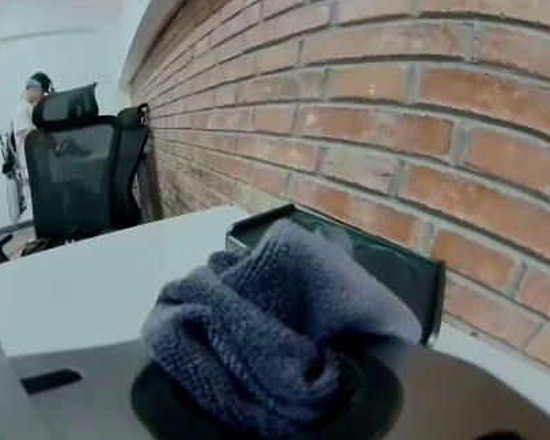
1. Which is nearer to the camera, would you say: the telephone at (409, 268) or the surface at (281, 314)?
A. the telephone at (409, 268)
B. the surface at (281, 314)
B.
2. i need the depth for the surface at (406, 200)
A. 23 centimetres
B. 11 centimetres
A.
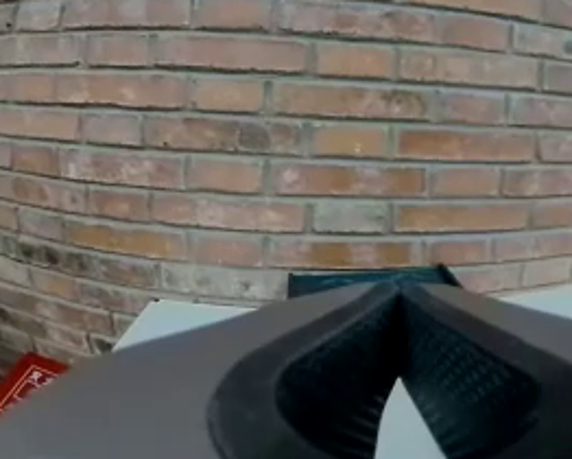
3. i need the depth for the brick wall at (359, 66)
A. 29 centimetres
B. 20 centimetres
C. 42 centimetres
C.
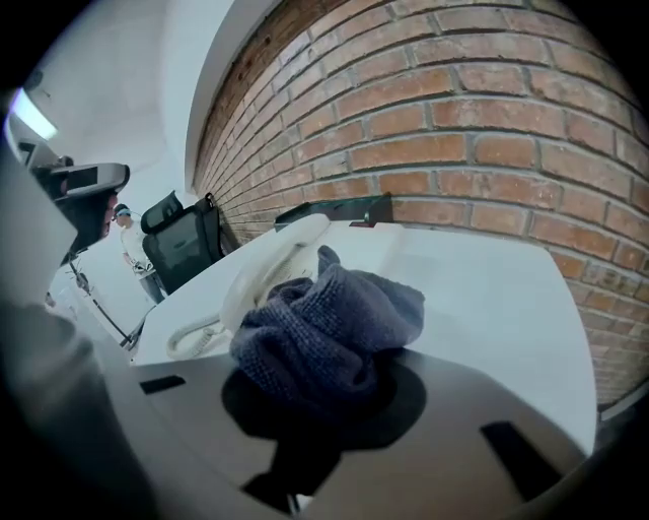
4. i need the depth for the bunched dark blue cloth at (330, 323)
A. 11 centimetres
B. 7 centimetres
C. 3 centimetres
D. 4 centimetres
B.
